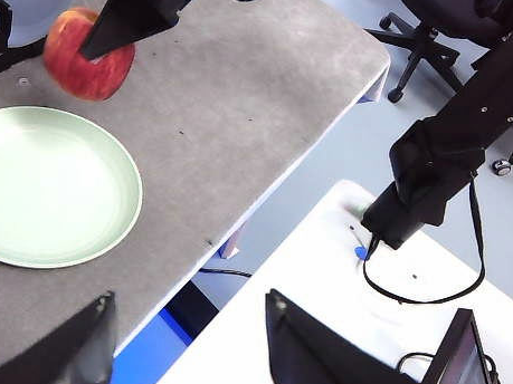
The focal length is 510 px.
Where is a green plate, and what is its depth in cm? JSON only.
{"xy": [35, 186], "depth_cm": 51.4}
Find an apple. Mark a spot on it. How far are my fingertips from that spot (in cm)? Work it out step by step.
Where the fingertips would meet: pixel (190, 307), depth ≈ 13.3 cm
Apple: pixel (87, 80), depth ≈ 46.5 cm
Ahead = object depth − fingertip depth = 46.5 − 13.3 = 33.2 cm
Right of the fingertips ≈ -9.5 cm
Down from the fingertips ≈ -14.1 cm
Total distance = √(ahead² + right² + down²) = √(33.2² + (-9.5)² + (-14.1)²) = 37.3 cm
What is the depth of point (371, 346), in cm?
53.1
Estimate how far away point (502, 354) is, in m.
0.569
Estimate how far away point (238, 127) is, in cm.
67.5
